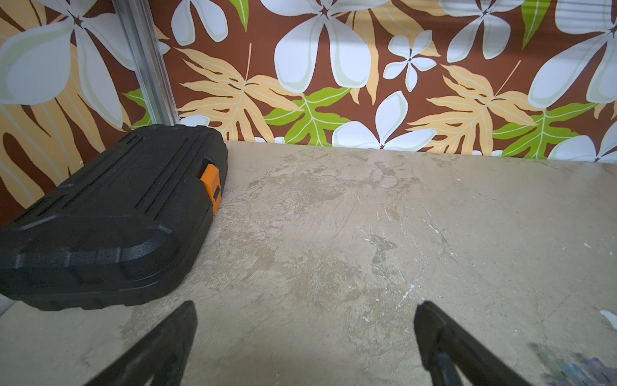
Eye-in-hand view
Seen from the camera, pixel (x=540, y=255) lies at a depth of 273 mm.
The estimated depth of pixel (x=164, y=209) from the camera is 207 mm.
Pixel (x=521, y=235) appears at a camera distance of 298 mm.
